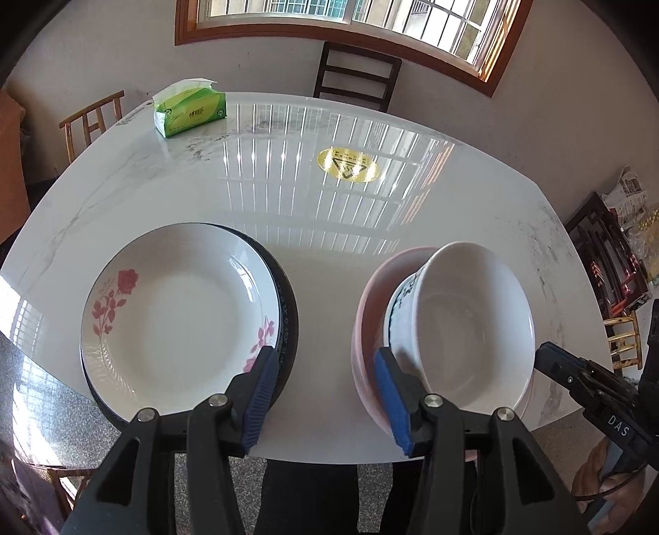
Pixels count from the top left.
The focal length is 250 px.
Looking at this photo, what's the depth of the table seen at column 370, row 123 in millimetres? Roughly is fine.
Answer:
479 mm
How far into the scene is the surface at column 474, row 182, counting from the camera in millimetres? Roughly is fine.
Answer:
435 mm
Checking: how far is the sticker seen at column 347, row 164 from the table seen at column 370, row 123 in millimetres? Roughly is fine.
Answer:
224 mm
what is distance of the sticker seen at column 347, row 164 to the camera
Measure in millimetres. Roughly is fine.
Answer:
360 mm
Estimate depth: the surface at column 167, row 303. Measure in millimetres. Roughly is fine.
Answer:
186 mm
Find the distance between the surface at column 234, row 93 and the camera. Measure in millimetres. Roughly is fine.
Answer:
490 mm
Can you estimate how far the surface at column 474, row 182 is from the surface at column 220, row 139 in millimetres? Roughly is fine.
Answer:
502 mm
